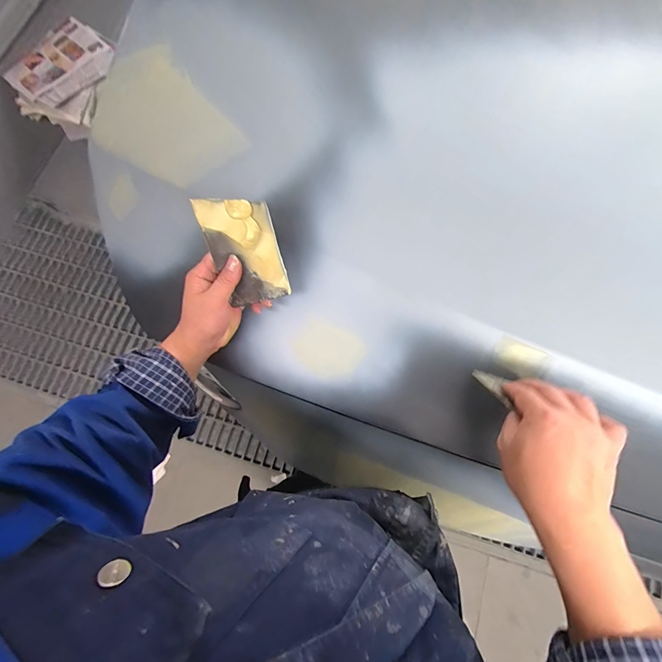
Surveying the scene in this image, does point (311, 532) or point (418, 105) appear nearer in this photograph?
point (311, 532)

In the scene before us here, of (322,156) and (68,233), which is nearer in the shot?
(322,156)

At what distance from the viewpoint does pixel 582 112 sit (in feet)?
1.44

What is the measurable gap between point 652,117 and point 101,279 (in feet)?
5.68

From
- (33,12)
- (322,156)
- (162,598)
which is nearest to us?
(162,598)

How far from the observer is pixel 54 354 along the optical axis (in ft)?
4.33

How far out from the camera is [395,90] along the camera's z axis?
425 mm

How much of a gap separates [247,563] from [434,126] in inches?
20.54

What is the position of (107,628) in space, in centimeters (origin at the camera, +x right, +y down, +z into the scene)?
(-9.9, 13.2, 14.4)

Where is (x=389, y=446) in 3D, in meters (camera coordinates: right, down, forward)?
(0.087, 0.171, 0.481)

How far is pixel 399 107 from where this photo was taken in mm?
428

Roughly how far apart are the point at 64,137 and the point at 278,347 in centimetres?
162.6

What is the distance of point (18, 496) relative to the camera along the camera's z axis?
0.871 feet

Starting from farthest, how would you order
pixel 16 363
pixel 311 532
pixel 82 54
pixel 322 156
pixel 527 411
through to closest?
pixel 16 363 → pixel 82 54 → pixel 322 156 → pixel 527 411 → pixel 311 532

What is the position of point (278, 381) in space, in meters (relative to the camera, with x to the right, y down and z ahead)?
(-0.066, 0.064, 0.411)

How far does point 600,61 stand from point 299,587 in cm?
67.6

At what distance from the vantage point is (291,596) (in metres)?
0.20

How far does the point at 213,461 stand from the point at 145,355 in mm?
1066

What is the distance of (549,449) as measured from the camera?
0.26 metres

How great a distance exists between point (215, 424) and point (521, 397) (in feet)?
4.05

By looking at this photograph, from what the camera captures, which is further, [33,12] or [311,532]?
[33,12]

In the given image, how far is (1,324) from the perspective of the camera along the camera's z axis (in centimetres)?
128.5

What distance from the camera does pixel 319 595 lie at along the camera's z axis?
0.20 metres
